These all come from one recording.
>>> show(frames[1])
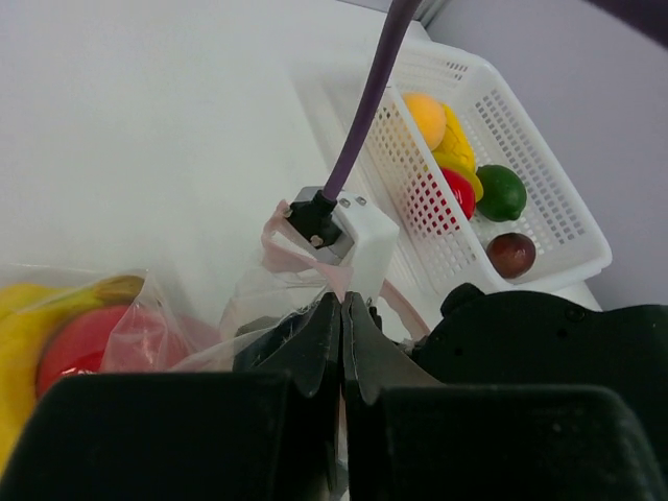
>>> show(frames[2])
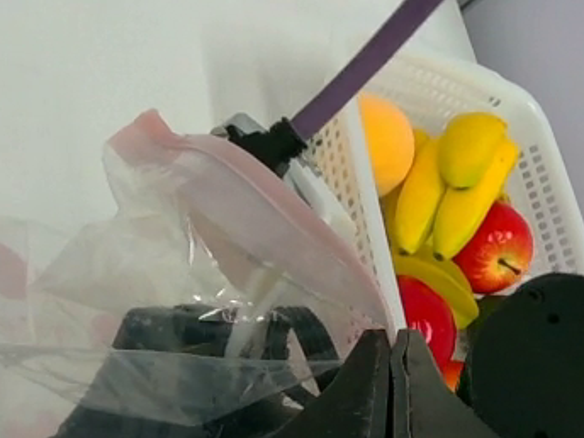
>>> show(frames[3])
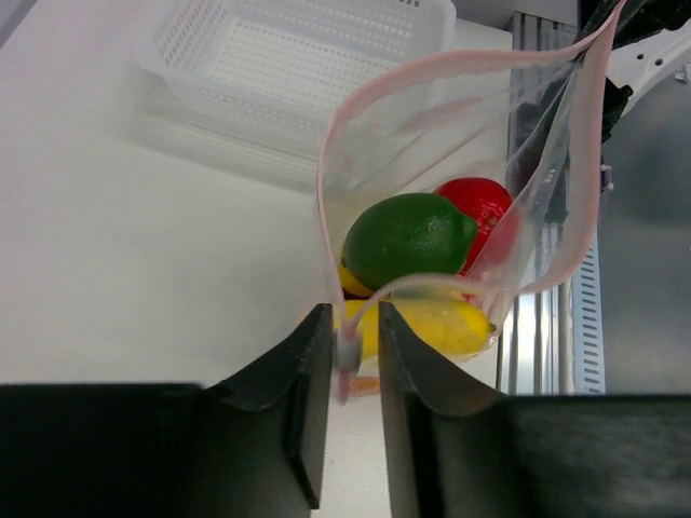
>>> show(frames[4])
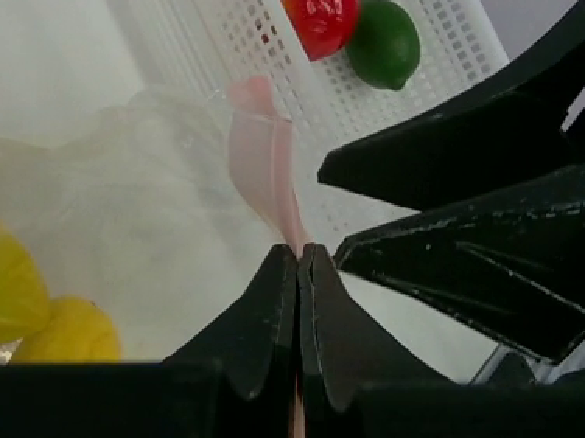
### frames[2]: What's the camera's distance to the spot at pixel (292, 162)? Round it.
0.19m

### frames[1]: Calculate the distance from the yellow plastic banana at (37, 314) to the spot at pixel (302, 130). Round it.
0.33m

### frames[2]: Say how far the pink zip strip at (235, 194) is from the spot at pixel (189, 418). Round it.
0.06m

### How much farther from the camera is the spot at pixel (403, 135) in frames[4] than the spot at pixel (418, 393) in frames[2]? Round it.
0.12m

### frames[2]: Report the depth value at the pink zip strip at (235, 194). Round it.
0.18m

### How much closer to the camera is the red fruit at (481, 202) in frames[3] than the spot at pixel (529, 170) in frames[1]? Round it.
0.25m

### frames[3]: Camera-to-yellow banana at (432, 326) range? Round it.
0.26m

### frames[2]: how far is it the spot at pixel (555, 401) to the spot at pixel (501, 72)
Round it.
0.78m

